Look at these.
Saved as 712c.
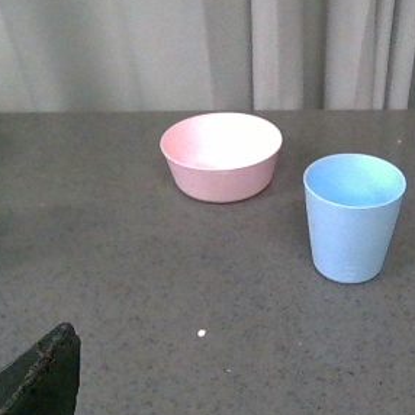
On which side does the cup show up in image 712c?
right
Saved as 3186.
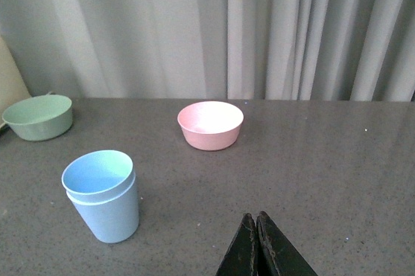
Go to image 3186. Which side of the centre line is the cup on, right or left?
left
